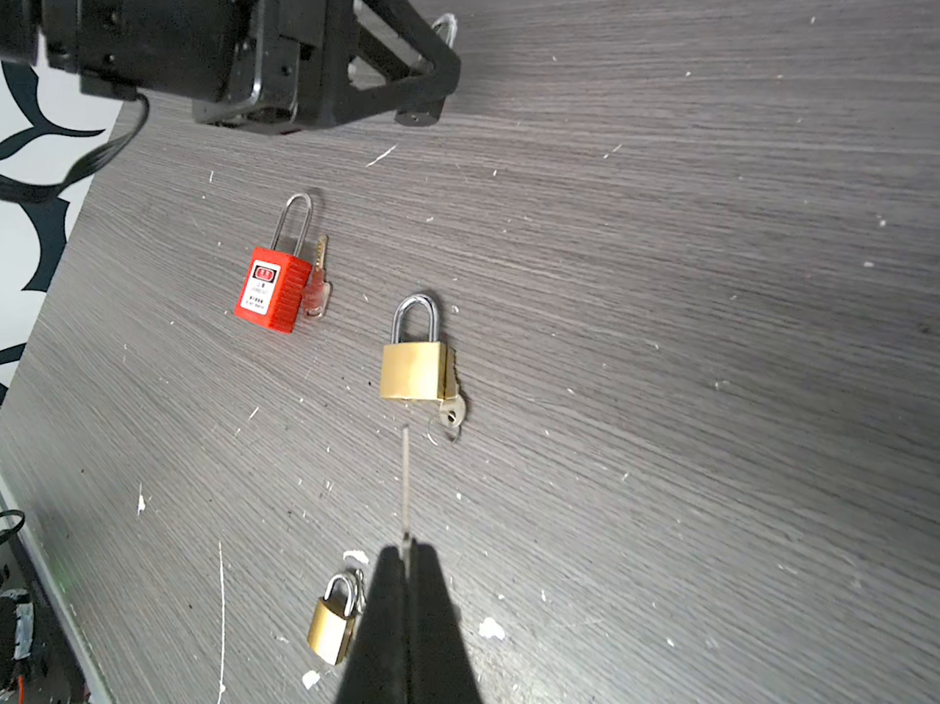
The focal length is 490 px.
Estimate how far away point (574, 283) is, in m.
0.224
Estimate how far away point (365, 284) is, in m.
0.295
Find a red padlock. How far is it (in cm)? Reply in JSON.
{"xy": [279, 273], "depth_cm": 31.0}
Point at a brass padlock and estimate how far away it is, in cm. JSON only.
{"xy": [333, 619], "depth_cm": 23.8}
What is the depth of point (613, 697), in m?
0.177
